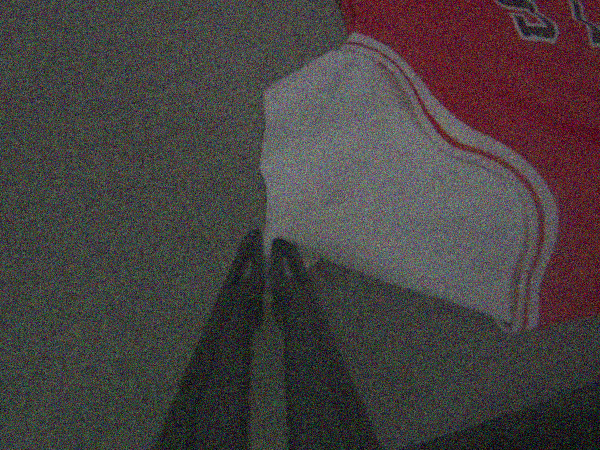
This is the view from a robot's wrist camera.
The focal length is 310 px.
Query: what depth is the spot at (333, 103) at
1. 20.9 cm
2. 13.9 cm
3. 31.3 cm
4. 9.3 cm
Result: 2
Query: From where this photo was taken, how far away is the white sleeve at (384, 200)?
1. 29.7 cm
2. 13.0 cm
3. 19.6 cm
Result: 2
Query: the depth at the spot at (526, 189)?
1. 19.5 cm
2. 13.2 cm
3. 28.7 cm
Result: 2
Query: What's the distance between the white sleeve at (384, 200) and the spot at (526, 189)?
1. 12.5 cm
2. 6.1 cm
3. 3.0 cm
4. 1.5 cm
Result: 2
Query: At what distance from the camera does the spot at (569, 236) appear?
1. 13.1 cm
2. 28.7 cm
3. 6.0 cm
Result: 1
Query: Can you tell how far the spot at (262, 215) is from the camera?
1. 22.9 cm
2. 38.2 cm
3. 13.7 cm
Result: 3
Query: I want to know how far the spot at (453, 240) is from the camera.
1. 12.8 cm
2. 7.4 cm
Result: 1
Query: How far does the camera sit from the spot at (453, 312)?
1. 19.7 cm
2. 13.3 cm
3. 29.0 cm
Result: 2
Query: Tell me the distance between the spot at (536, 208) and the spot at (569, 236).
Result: 1.9 cm
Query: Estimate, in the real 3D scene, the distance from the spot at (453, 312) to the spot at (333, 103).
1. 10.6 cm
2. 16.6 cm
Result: 1
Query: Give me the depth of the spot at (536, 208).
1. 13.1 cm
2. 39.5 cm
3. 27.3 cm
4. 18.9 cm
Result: 1
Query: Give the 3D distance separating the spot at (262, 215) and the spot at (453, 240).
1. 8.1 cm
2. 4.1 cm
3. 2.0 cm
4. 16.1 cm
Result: 1
